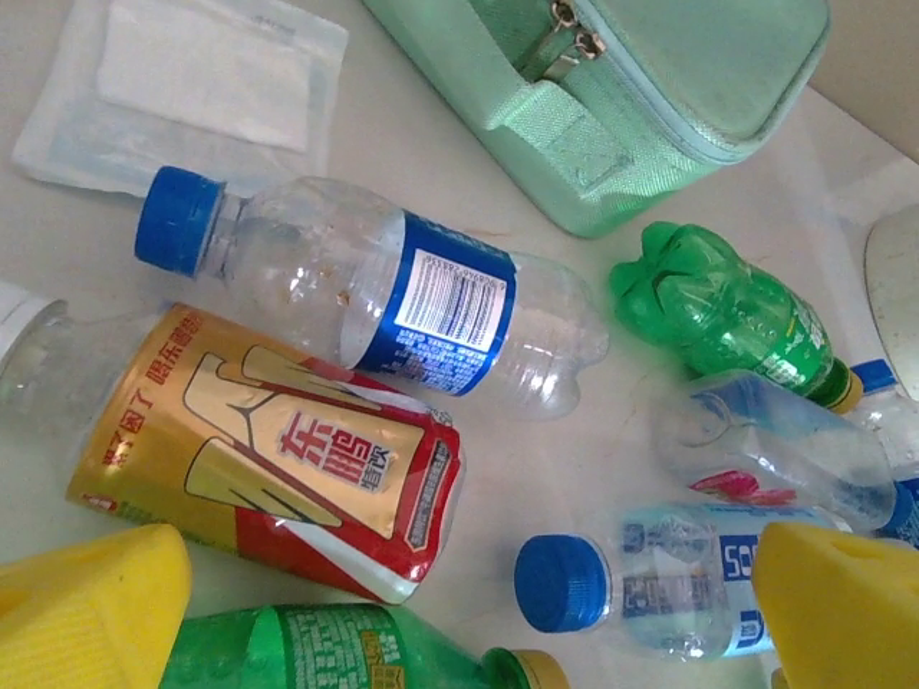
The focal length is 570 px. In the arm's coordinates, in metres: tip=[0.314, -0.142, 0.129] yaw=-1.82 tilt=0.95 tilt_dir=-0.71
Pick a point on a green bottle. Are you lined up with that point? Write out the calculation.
Green bottle: pixel (330, 646)
Where the gripper would land if lowered straight down: (345, 557)
Offset right in the image ≈ -0.001 m
Offset up in the image ≈ -0.021 m
Image right, in the arm's axes = (cos(yaw), sin(yaw)) = (cos(-1.82), sin(-1.82)) = (-0.247, -0.969)
Image up, in the arm's axes = (-sin(yaw), cos(yaw)) = (0.969, -0.247)
Move = offset right * image right + offset up * image up = -0.001 * (-0.247, -0.969) + (-0.021) * (0.969, -0.247) = (-0.020, 0.006) m
Target = tip + move = (0.314, -0.142) + (-0.020, 0.006) = (0.294, -0.136) m
Length of the move = sqrt((-0.020)^2 + 0.006^2) = 0.021 m
Lined up (within 0.02 m)? 0.021 >= 0.02, so no
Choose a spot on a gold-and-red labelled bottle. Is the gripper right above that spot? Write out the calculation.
Gold-and-red labelled bottle: pixel (259, 445)
Where the gripper would land if lowered straight down: (345, 557)
Offset right in the image ≈ -0.025 m
Offset up in the image ≈ 0.026 m
Image right, in the arm's axes = (cos(yaw), sin(yaw)) = (cos(-1.82), sin(-1.82)) = (-0.247, -0.969)
Image up, in the arm's axes = (-sin(yaw), cos(yaw)) = (0.969, -0.247)
Move = offset right * image right + offset up * image up = -0.025 * (-0.247, -0.969) + 0.026 * (0.969, -0.247) = (0.031, 0.018) m
Target = tip + move = (0.314, -0.142) + (0.031, 0.018) = (0.345, -0.124) m
Length of the move = sqrt(0.031^2 + 0.018^2) = 0.036 m
Lined up (within 0.02 m)? 0.036 >= 0.02, so no
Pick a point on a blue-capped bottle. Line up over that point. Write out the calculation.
Blue-capped bottle: pixel (646, 574)
Where the gripper would land if lowered straight down: (345, 557)
Offset right in the image ≈ 0.114 m
Offset up in the image ≈ -0.007 m
Image right, in the arm's axes = (cos(yaw), sin(yaw)) = (cos(-1.82), sin(-1.82)) = (-0.247, -0.969)
Image up, in the arm's axes = (-sin(yaw), cos(yaw)) = (0.969, -0.247)
Move = offset right * image right + offset up * image up = 0.114 * (-0.247, -0.969) + (-0.007) * (0.969, -0.247) = (-0.035, -0.109) m
Target = tip + move = (0.314, -0.142) + (-0.035, -0.109) = (0.279, -0.251) m
Length of the move = sqrt((-0.035)^2 + (-0.109)^2) = 0.114 m
Lined up before moving (within 0.02 m)? 0.114 >= 0.02, so no
